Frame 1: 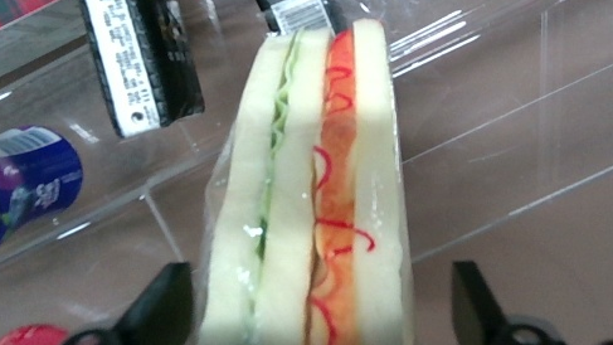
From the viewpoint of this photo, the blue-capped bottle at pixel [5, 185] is 0.200 metres away.
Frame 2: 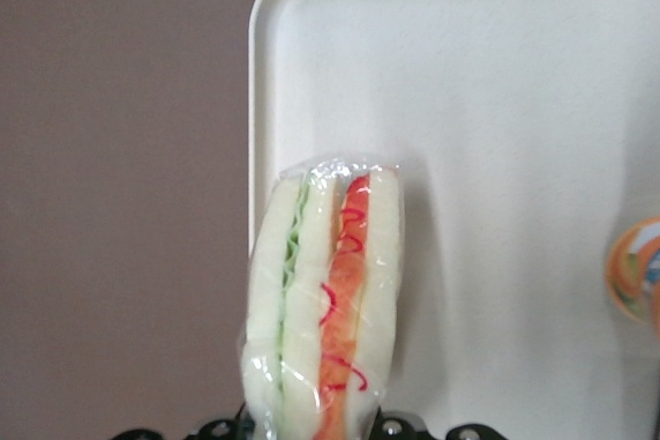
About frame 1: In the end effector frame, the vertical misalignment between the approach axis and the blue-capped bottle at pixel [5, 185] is 0.013 metres up.
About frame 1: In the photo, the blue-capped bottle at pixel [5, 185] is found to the left of the gripper.
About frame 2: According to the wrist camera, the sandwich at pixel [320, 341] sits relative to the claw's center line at 0.027 metres up.
